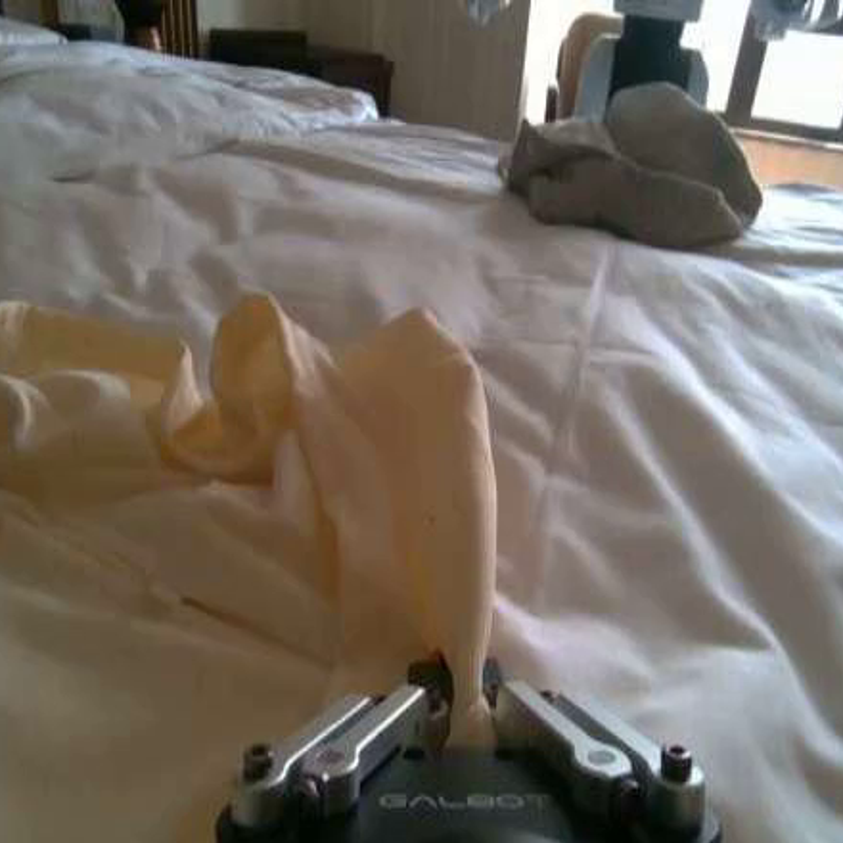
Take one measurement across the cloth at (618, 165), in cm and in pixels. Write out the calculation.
Real span ≈ 33.3 cm
Edges: (502, 165), (748, 165)
Span in pixels = 748 − 502 = 246 px
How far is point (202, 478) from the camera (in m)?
0.275
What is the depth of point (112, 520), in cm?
25.8
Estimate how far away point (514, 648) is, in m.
0.238
